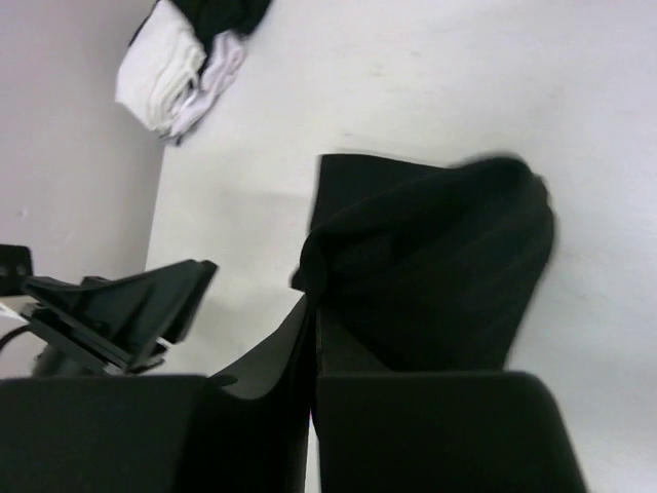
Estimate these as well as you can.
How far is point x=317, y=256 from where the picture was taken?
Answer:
14 centimeters
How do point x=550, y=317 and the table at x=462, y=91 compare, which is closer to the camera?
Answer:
Point x=550, y=317
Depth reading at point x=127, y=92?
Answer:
60 centimeters
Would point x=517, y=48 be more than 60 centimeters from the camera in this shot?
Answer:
No
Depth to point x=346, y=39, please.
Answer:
43 centimeters
